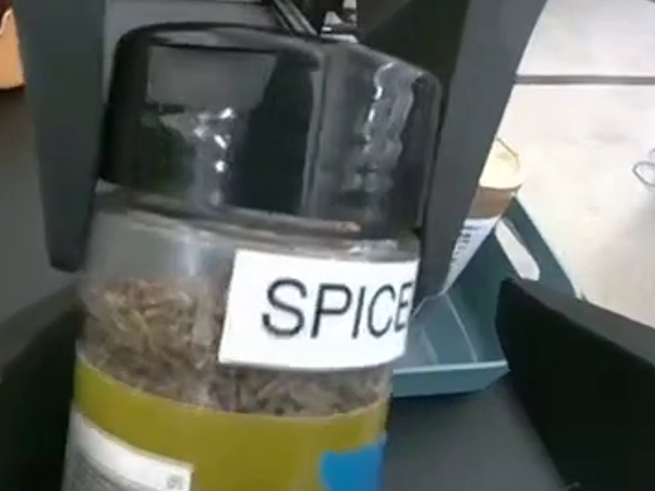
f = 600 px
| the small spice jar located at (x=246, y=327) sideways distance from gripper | left: 1 centimeter |
